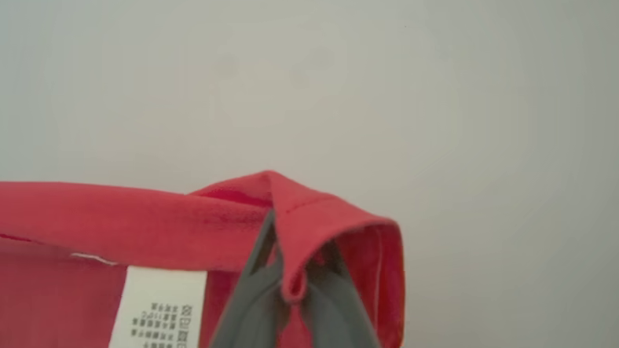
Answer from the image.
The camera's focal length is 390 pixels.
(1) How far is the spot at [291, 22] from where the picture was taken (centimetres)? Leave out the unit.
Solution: 37
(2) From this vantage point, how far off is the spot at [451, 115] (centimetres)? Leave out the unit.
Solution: 32
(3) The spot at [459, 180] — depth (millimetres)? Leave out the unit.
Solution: 327
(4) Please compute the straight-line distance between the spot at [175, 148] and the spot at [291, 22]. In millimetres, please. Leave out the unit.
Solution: 175
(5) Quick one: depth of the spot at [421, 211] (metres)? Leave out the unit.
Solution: 0.34
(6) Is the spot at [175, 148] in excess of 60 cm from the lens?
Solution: No.
